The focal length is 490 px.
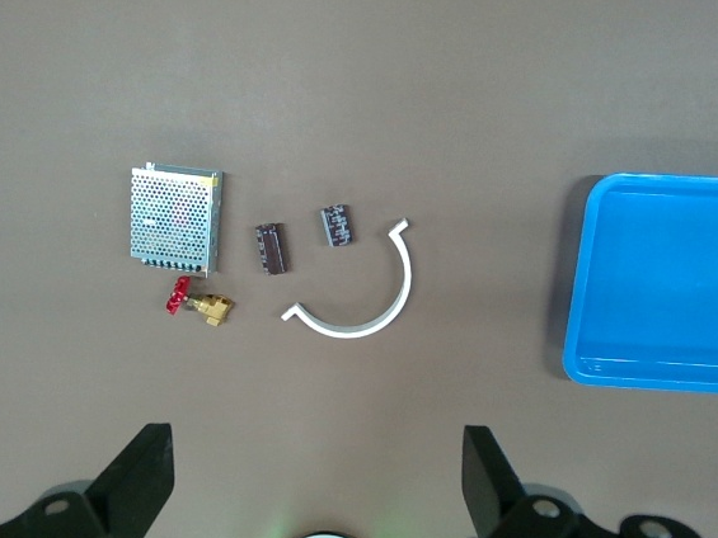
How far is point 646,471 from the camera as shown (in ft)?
2.243

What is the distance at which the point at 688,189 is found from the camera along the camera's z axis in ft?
1.936

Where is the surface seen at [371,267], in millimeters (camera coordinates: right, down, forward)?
(16, -2, 630)

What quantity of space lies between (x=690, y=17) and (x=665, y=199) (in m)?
0.203

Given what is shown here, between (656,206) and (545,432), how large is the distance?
0.326 metres

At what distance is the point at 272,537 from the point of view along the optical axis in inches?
28.74

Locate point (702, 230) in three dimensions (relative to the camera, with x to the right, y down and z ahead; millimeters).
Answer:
(418, -47, 603)

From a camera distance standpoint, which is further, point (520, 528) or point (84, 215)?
point (84, 215)

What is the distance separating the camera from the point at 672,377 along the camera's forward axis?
2.067ft

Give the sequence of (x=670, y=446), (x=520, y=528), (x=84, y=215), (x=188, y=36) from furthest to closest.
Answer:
(x=670, y=446)
(x=84, y=215)
(x=188, y=36)
(x=520, y=528)

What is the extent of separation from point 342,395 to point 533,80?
18.22 inches

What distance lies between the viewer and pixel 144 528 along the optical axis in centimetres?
12.9

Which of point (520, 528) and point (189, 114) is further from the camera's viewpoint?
point (189, 114)

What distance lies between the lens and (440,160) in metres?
0.597

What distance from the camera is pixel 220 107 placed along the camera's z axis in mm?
591

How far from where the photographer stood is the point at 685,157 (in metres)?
0.586

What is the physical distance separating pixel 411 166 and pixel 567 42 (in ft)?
0.734

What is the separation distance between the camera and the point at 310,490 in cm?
70.9

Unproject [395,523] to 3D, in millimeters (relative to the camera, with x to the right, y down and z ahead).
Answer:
(53, 372, 717)

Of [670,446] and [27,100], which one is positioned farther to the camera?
[670,446]

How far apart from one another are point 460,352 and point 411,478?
0.203 metres

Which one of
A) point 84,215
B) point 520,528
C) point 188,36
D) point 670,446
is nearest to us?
point 520,528

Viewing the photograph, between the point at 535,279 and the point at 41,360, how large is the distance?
681mm
